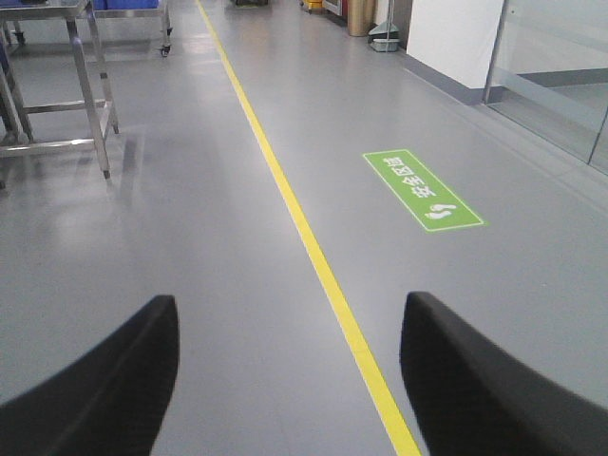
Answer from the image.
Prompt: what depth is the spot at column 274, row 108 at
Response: approx. 3.09 meters

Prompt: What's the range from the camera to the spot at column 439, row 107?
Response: approx. 3.14 meters

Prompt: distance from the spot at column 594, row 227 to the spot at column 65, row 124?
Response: approx. 2.80 meters

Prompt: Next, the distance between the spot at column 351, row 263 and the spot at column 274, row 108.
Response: approx. 1.65 meters

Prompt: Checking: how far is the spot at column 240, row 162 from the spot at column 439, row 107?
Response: approx. 1.51 meters

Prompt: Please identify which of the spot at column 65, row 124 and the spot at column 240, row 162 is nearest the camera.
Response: the spot at column 240, row 162

